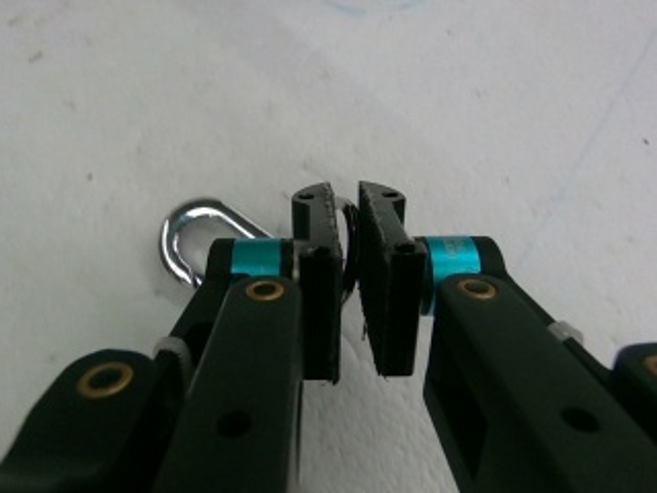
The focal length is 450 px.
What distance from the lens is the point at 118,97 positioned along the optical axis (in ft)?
0.412

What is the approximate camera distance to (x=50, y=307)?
10.6cm

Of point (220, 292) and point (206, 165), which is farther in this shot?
point (206, 165)

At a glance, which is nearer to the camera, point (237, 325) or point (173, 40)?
point (237, 325)

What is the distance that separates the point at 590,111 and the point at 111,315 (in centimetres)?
16.0

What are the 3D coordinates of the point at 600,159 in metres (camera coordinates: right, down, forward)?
(0.087, -0.028, 0.146)

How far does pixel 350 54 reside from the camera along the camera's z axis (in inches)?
5.64

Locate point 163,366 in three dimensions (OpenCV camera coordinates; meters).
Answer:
(-0.023, 0.017, 0.062)

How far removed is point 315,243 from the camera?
0.085m

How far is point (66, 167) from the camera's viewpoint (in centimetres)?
11.7

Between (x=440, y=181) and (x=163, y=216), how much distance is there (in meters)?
0.080

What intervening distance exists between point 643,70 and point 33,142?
0.654 ft

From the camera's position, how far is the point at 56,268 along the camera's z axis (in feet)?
0.356

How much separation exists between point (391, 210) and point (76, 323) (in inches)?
3.13

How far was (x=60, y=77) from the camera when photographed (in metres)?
0.124

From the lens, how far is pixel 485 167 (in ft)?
0.454

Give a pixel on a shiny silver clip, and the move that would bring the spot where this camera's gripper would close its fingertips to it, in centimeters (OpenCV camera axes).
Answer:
[198, 237], offset (-3.8, -0.9, 0.4)

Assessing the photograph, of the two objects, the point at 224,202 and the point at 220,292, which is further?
the point at 224,202
